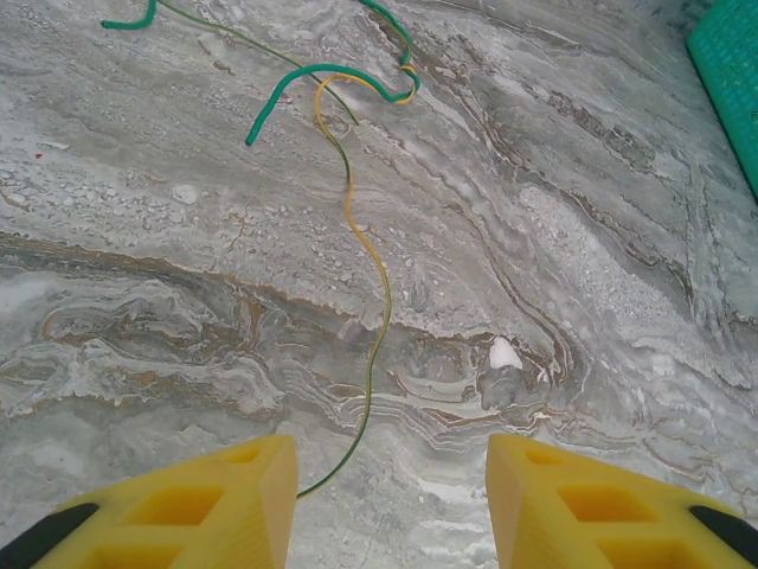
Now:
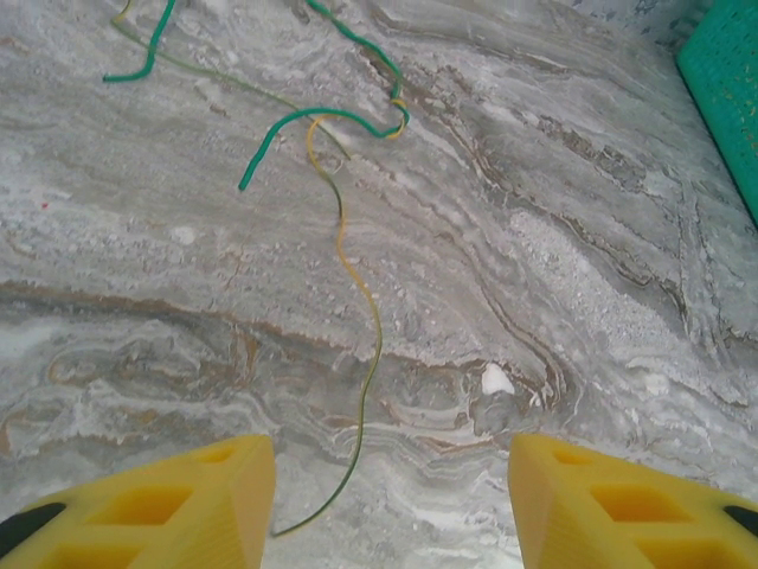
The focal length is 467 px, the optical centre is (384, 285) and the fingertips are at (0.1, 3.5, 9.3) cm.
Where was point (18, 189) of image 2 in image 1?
[10, 137]
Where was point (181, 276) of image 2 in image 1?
[183, 236]
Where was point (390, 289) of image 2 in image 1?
[398, 258]
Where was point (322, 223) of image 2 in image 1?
[330, 188]
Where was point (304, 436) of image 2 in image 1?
[309, 404]
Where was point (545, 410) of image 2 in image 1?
[552, 387]
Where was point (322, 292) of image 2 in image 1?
[329, 258]
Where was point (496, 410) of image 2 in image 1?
[504, 385]
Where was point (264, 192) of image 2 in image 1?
[270, 153]
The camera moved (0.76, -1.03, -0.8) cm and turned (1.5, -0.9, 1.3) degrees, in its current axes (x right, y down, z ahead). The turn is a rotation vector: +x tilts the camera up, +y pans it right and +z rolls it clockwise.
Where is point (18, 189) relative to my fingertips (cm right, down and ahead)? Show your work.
Match in image 1: (10, 137)
Lens distortion: small
With the camera's turn undone = (10, 137) rotated by (-1.5, 0.9, -1.3) degrees = (22, 160)
Parallax in y = 160 - 189 = -29 px
Pixels from centre = 160 - 285 = -125 px
Depth = (focal length * move down - pixels from centre * move ahead) / parallax = (467 * (-1.03) - (-125) * (-0.8)) / (-29) = (-481.01 - 100) / (-29) = -581.01 / (-29) = 20.0 cm
Right of the camera: about -16.0 cm
Down from the camera: about -4.2 cm
Offset = (right, down, depth) - fingertips = (-16.0, -4.2, 20.0) - (0.1, 3.5, 9.3) = (-16.1, -7.7, 10.7) cm
If I closed now, would that point be between the fingertips? no
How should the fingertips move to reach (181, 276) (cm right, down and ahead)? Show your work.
Match in image 1: (183, 236)
Lens distortion: small
With the camera's turn undone = (183, 236) rotated by (-1.5, 0.9, -1.3) degrees = (191, 253)
Parallax in y = 253 - 276 = -23 px
Pixels from centre = 253 - 285 = -32 px
Depth = (focal length * move down - pixels from centre * move ahead) / parallax = (467 * (-1.03) - (-32) * (-0.8)) / (-23) = (-481.01 - 25.6) / (-23) = -506.61 / (-23) = 22.0 cm
Right of the camera = (x - centre x) * depth / focal length = (181 - 384) * 22.0 / 467 = -9.6 cm
Down from the camera = (y - centre y) * depth / focal length = (276 - 285) * 22.0 / 467 = -0.4 cm
Offset = (right, down, depth) - fingertips = (-9.6, -0.4, 22.0) - (0.1, 3.5, 9.3) = (-9.7, -3.9, 12.7) cm
If I closed now, would that point be between the fingertips? no
